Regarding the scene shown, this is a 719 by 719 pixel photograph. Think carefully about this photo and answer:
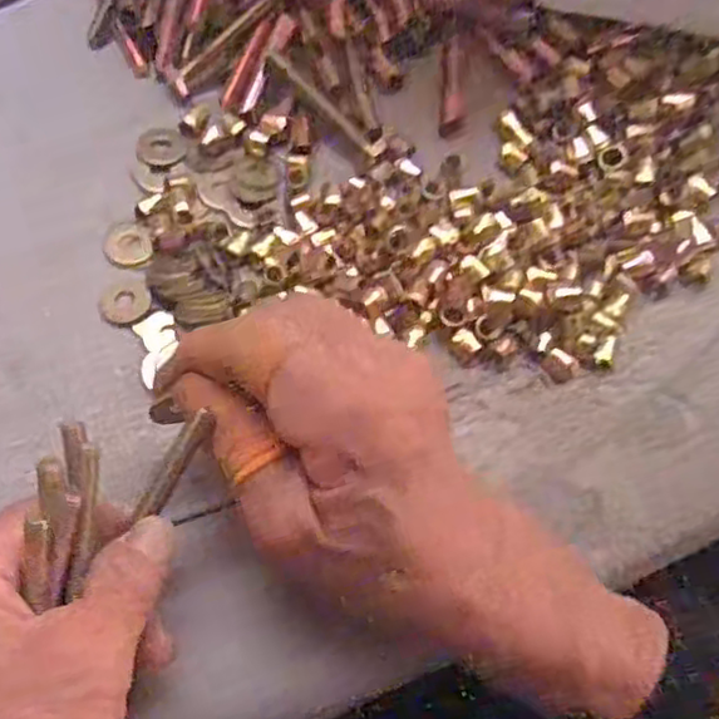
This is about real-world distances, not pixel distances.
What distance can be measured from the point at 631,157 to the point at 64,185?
227 mm

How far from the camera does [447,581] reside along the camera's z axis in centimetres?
23.3

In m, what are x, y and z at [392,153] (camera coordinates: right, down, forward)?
(0.008, -0.079, 0.364)

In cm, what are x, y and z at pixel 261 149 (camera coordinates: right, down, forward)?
(-4.5, -8.4, 36.1)

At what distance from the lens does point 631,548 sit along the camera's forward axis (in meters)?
0.314

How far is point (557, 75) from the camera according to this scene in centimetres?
39.1

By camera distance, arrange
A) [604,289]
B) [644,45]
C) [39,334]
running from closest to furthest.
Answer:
[39,334] → [604,289] → [644,45]

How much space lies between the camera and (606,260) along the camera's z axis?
0.354 meters

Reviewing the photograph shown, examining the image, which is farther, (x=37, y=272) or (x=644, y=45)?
(x=644, y=45)

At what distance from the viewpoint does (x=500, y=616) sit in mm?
245

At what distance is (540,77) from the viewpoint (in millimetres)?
392

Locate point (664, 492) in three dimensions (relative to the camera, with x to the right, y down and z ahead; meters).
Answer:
(0.108, 0.053, 0.324)

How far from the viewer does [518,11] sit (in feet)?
1.295

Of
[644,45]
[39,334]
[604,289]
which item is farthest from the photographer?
[644,45]

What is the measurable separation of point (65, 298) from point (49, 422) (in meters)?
0.055

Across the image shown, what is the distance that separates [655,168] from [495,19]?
94 millimetres

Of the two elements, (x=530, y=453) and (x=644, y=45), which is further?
(x=644, y=45)

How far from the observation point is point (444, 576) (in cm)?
23.3

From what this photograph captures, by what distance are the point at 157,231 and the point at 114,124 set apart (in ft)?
0.208

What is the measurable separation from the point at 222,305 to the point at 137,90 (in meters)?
0.118

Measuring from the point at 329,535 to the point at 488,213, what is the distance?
17.3 cm

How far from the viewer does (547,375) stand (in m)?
0.333

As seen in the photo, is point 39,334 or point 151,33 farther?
point 151,33
